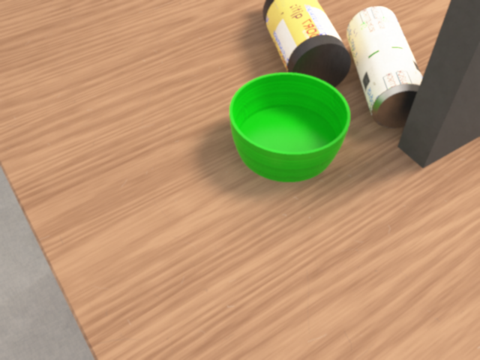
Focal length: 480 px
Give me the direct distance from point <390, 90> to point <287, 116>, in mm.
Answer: ~95 millimeters
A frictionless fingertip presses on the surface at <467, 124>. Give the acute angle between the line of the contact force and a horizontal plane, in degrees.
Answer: ~0 deg
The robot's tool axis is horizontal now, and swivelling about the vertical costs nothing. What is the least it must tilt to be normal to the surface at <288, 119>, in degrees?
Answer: ~90 deg
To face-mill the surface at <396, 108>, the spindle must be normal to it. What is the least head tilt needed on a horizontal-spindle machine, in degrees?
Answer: ~0 deg
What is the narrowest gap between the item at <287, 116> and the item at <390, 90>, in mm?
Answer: ~30 millimeters
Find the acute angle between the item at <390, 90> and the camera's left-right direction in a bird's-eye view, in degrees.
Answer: ~88 deg
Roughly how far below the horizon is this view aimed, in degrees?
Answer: ~50 deg
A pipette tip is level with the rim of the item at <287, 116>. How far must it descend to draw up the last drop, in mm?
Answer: ~36 millimeters
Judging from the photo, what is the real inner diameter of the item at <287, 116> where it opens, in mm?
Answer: ~98 millimeters
